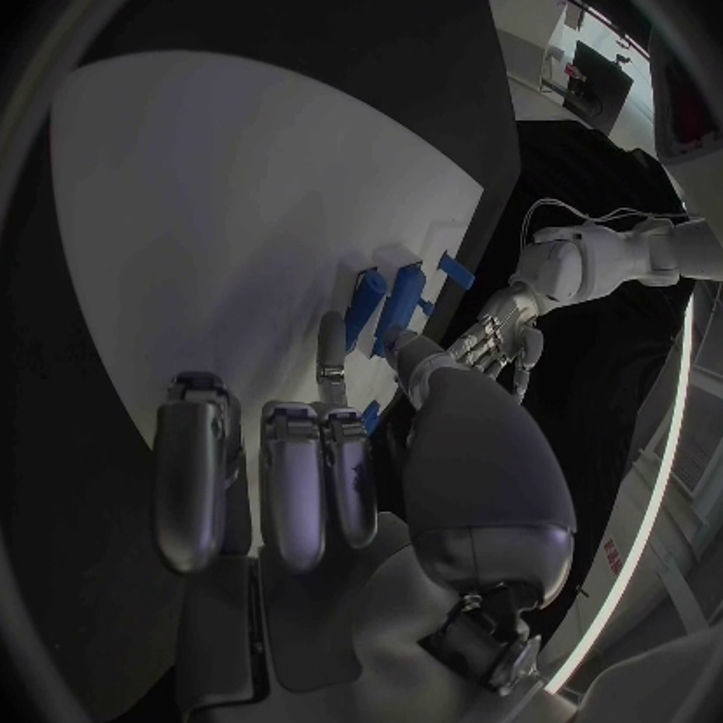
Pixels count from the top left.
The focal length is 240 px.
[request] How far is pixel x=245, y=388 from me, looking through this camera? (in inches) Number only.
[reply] 4.8
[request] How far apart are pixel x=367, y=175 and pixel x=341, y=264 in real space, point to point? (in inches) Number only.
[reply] 1.8
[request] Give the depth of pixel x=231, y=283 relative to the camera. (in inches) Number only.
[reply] 3.4
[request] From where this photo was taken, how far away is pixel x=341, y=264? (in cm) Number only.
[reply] 13.9
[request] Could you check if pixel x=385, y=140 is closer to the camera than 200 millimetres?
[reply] yes
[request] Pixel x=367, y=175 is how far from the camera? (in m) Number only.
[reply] 0.116
